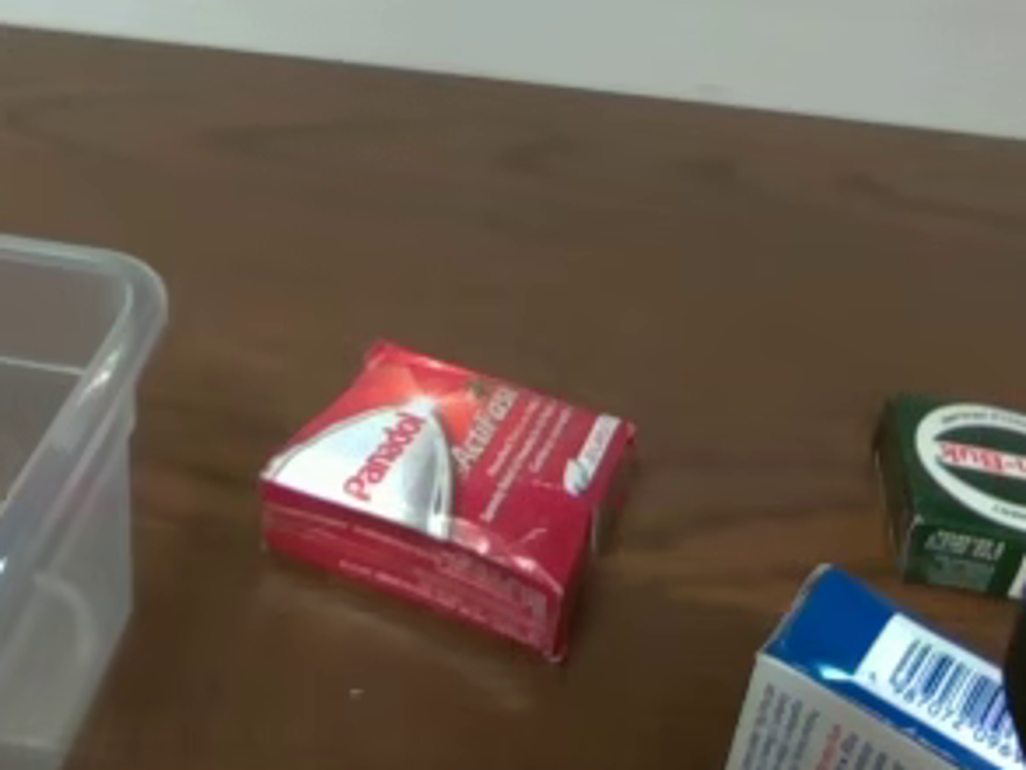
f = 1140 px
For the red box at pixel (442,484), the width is 3.3 inches.
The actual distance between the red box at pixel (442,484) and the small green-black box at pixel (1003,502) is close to 6.3 inches.
